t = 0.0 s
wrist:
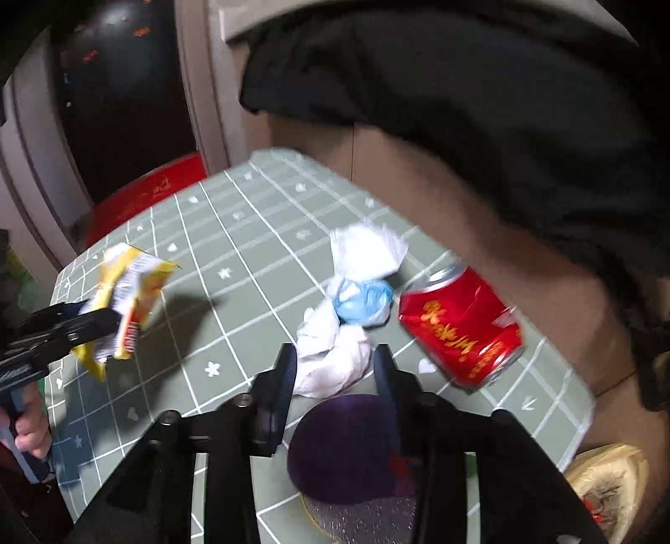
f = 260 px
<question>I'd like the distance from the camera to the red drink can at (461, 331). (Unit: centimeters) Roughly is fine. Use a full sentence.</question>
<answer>In this image, the depth of the red drink can at (461, 331) is roughly 17 cm.</answer>
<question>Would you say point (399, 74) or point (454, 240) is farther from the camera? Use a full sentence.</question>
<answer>Of the pair point (399, 74) and point (454, 240), the one farther out is point (454, 240).</answer>
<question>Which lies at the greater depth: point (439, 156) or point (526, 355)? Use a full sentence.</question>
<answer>Of point (439, 156) and point (526, 355), the one farther from the camera is point (439, 156).</answer>
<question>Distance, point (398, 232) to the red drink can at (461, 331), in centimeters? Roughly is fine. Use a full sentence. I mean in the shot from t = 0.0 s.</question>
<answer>A string stretched from point (398, 232) to the red drink can at (461, 331) would measure 15 cm.</answer>
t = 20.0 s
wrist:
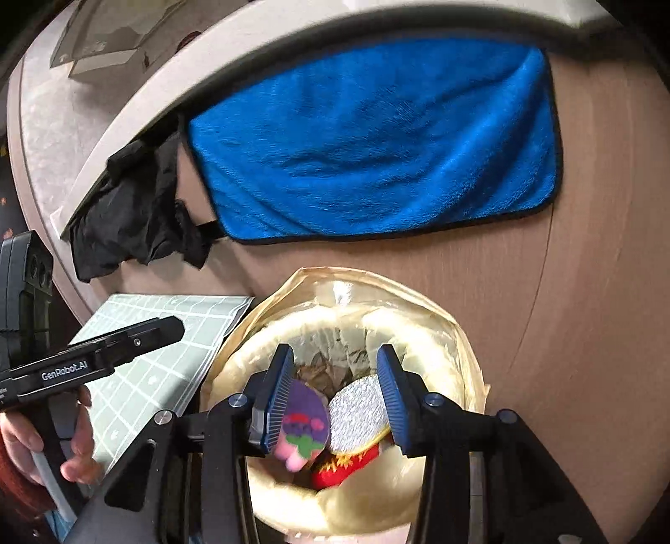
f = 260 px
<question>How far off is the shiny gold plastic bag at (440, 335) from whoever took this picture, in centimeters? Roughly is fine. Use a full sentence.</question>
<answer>Along the camera's viewing axis, the shiny gold plastic bag at (440, 335) is 21 cm out.</answer>
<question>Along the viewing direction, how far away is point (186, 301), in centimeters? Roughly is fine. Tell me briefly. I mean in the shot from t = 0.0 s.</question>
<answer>The z-distance from the camera to point (186, 301) is 23 cm.</answer>
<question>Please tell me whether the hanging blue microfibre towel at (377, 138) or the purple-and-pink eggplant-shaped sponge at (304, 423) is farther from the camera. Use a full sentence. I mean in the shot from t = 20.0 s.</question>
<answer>Of the hanging blue microfibre towel at (377, 138) and the purple-and-pink eggplant-shaped sponge at (304, 423), the one farther from the camera is the purple-and-pink eggplant-shaped sponge.</answer>
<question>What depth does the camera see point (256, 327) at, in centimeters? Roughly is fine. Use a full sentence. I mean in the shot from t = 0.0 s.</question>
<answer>Seen from the camera, point (256, 327) lies at a depth of 22 cm.</answer>
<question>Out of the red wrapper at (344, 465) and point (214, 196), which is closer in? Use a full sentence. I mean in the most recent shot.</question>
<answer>Comparing how far the red wrapper at (344, 465) and point (214, 196) are from the camera, the nearer is the red wrapper at (344, 465).</answer>
